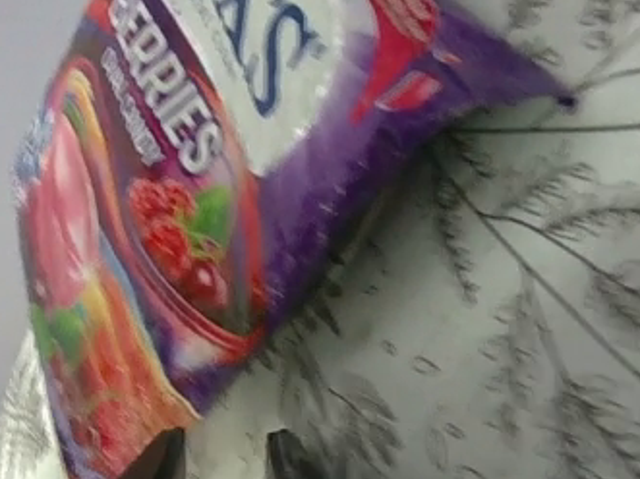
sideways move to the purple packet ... 0.6 cm to the right
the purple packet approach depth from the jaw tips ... 4.1 cm
